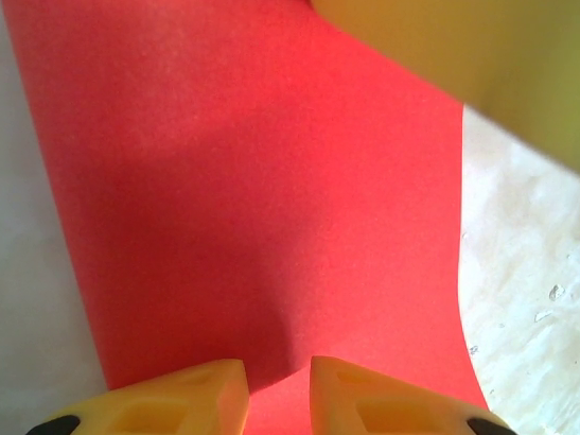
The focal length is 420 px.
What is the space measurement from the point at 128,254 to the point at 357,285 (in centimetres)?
5.5

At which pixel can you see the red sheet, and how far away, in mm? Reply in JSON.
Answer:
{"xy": [255, 175], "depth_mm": 79}

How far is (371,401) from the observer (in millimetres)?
71

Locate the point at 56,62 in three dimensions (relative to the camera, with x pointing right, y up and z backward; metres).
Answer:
(-0.033, 0.022, -0.058)

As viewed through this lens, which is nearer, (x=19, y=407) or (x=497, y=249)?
(x=19, y=407)

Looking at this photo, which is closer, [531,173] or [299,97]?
[299,97]

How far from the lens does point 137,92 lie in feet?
0.212

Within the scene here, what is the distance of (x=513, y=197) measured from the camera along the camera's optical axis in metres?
0.127

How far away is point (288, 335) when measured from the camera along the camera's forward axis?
0.095m

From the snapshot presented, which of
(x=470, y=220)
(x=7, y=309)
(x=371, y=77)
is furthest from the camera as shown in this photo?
(x=470, y=220)

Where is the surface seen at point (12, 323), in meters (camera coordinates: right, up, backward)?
(-0.045, -0.017, -0.064)

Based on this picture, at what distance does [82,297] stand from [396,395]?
0.056 metres

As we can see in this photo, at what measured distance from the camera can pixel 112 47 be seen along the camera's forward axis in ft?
0.201

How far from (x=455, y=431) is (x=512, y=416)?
0.447 ft

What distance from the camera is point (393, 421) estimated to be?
7.2 centimetres

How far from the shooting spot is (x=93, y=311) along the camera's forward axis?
7.0 centimetres

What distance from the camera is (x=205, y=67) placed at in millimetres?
69

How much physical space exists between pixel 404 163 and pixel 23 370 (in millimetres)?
87
